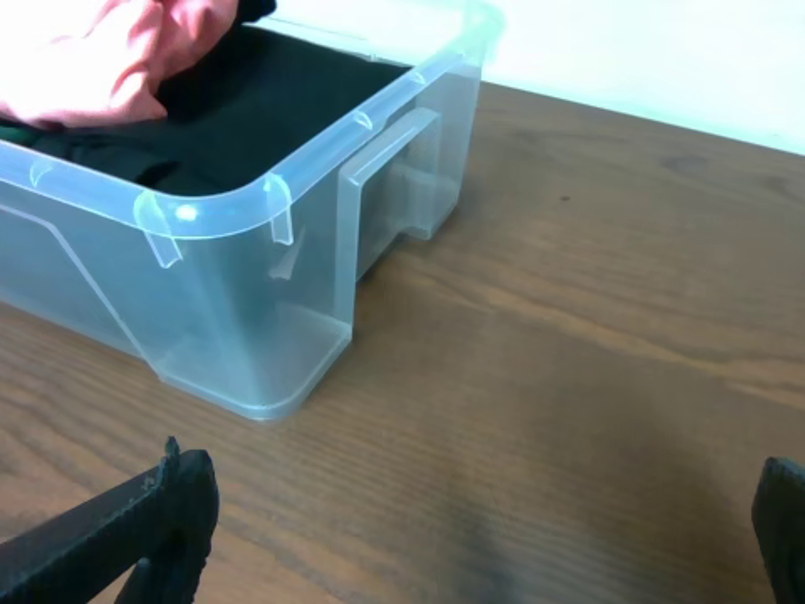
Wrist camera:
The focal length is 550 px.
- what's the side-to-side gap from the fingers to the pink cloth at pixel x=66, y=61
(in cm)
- left: 19.4cm
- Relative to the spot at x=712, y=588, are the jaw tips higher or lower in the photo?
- higher
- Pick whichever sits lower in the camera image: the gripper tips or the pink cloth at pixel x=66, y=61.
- the gripper tips
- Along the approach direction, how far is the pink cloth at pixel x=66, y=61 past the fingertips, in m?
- 0.198m
